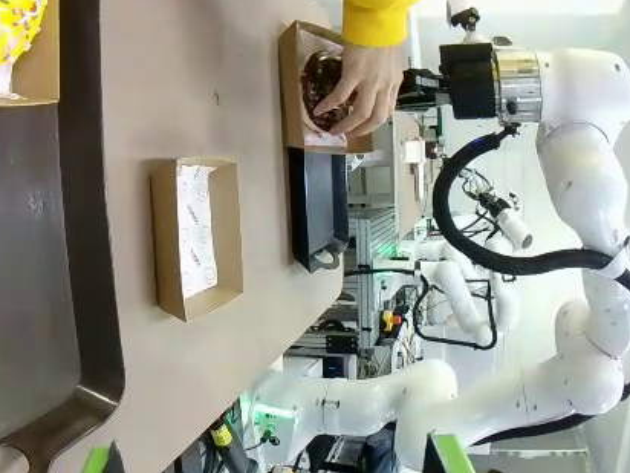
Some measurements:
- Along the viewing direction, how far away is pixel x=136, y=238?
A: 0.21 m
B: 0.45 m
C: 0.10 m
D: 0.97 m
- B
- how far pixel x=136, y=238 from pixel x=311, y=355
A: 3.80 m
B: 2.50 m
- B
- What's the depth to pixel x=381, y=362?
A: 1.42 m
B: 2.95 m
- B
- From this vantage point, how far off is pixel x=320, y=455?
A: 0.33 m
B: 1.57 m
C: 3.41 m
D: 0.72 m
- C
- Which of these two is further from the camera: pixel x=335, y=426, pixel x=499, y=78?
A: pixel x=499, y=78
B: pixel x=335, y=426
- B
